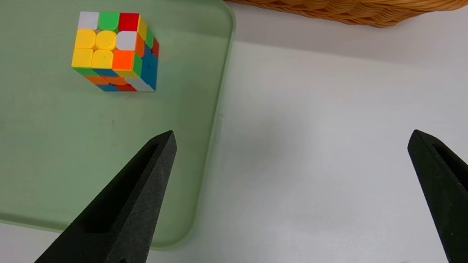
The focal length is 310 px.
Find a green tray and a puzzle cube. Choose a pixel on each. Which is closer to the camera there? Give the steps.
Green tray: pixel (58, 131), depth ≈ 31.4 cm
Puzzle cube: pixel (117, 47), depth ≈ 26.9 cm
Depths: 26.9 < 31.4
Answer: puzzle cube
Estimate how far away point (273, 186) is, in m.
0.306
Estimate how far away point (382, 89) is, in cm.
32.5
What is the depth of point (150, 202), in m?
0.094
